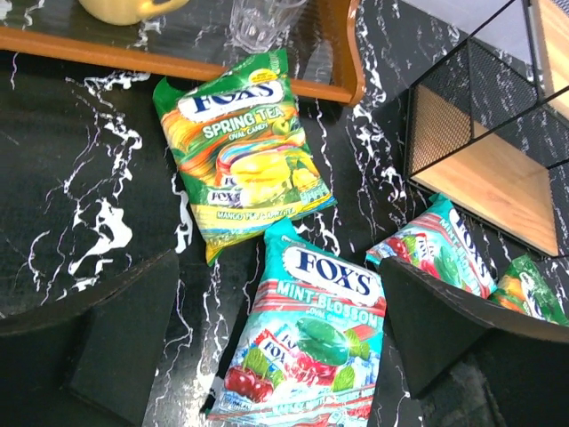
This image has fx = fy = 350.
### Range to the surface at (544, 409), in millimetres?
62

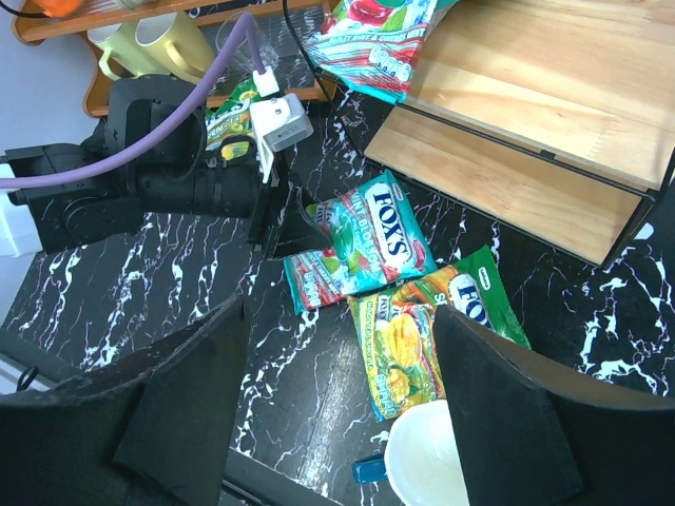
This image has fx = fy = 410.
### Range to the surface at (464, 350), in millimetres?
112

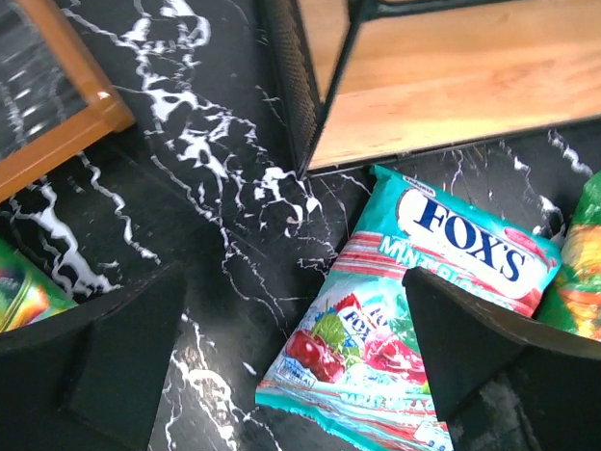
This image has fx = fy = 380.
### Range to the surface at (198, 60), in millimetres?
243

